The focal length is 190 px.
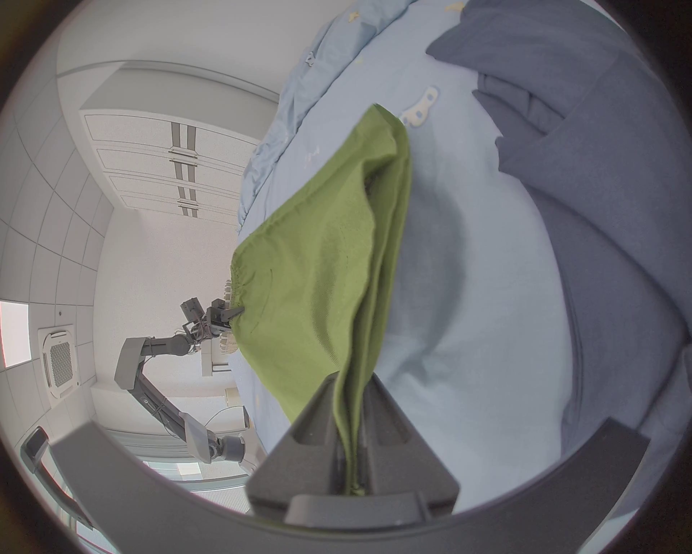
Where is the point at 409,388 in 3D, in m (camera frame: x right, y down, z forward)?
(0.046, 0.079, 0.118)

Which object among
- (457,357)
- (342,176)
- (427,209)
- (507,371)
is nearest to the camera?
(507,371)

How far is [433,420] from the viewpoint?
0.324ft

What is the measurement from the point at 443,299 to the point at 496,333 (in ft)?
0.12

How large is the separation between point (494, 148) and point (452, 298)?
102mm

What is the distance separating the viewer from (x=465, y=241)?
10.1cm

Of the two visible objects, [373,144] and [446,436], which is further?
[373,144]

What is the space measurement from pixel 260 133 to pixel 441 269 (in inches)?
59.14

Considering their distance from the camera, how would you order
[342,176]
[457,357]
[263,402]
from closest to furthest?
[457,357] → [342,176] → [263,402]

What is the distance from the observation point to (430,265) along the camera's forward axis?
119mm

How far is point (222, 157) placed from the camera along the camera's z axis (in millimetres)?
1118

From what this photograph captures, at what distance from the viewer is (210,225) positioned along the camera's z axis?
224.1 cm

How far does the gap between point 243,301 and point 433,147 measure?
49.9cm

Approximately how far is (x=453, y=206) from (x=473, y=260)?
0.04 metres

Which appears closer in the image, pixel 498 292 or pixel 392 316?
pixel 498 292

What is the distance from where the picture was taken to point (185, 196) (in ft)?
4.92

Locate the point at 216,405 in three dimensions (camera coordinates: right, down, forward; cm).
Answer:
(-244.5, 243.3, 269.3)

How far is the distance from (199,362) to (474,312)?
3950 mm

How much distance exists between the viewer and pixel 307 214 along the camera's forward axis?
22.7cm

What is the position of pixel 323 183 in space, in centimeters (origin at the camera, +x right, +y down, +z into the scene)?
(-2.3, -10.6, 19.6)

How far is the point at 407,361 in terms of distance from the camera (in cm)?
12.3

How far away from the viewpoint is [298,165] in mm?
368
